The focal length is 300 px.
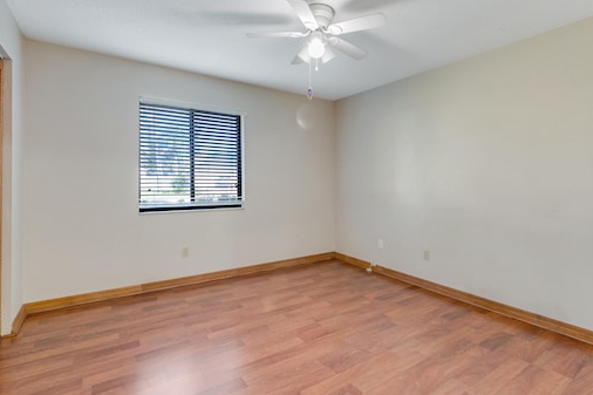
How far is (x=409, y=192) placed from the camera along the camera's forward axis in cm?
365

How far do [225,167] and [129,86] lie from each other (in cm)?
132

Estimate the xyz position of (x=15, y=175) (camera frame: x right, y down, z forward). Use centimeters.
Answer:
(-221, -18, 230)

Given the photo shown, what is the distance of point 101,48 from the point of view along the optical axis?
107 inches

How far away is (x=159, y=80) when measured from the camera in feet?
10.4

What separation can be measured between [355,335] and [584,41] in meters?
2.83

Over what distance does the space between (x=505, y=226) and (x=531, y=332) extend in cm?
87

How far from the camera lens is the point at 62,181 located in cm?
272

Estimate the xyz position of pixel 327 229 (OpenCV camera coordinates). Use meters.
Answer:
(0.46, 0.48, 4.66)

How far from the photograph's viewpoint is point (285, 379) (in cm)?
185

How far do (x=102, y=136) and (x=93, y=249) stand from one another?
1.10m

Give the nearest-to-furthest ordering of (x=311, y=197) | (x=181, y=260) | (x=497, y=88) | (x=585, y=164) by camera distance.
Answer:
(x=585, y=164) < (x=497, y=88) < (x=181, y=260) < (x=311, y=197)

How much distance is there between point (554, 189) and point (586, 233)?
1.27ft

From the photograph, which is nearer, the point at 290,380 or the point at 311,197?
the point at 290,380

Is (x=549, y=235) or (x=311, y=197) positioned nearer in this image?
(x=549, y=235)

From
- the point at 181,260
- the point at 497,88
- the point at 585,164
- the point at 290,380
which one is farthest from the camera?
the point at 181,260

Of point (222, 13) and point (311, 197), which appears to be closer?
point (222, 13)

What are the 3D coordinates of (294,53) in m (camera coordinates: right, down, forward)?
(-0.02, -1.36, 2.85)

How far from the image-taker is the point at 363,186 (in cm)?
422

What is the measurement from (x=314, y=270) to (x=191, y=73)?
287 cm

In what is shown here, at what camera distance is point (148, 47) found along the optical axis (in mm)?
2704

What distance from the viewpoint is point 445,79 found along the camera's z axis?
10.6ft

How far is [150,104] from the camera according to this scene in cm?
319
